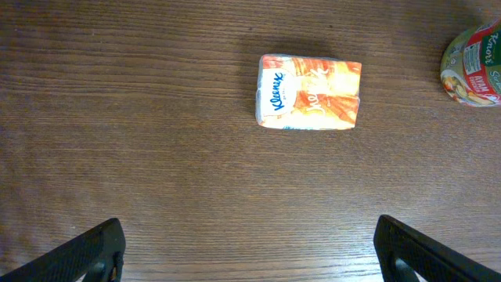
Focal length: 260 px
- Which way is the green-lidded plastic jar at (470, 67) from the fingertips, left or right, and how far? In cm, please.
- Probably 16.2 centimeters to the right.
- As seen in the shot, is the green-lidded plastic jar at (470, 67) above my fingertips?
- Yes.
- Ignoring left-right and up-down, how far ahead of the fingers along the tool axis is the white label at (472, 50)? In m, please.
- 0.125 meters from the fingertips.
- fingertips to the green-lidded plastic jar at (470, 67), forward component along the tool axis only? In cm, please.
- Roughly 12.0 centimeters.
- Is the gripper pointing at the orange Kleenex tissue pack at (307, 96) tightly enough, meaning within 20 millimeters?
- No.
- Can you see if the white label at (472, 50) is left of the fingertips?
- No.
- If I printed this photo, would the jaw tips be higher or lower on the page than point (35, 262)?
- The jaw tips are higher in the photo.
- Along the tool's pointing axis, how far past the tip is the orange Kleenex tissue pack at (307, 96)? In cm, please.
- About 11.3 centimeters.
